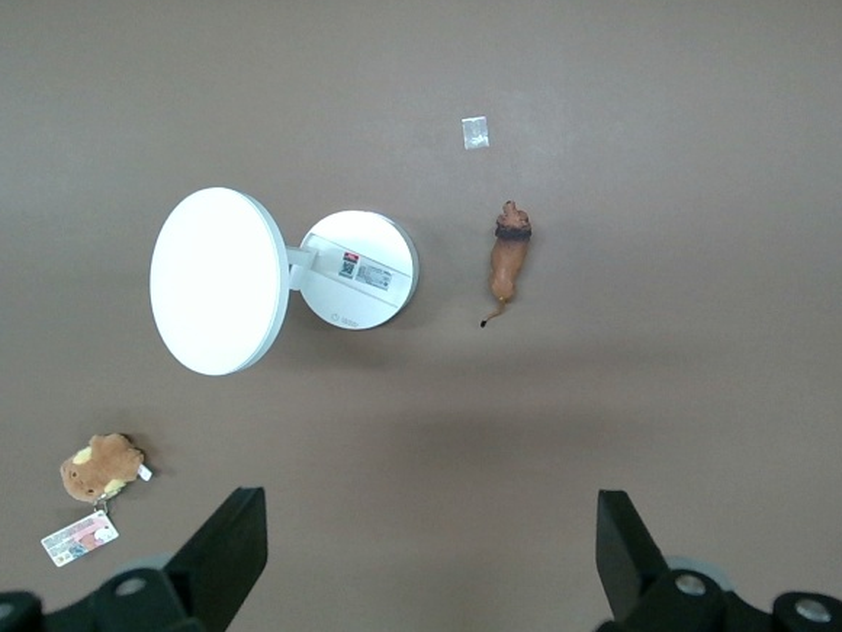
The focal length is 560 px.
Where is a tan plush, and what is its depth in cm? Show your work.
Pixel: (97, 471)
Opposite edges: (83, 449), (119, 489)
Size in pixels = sqrt((119 - 83)^2 + (489 - 449)^2) = 54 px
Physical size ≈ 5.7 cm
Depth = focal length * physical size / size in pixels = 560 * 5.7 / 54 = 59.1 cm
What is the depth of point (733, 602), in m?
0.10
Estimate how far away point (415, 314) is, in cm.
58.5
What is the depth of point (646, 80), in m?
0.55
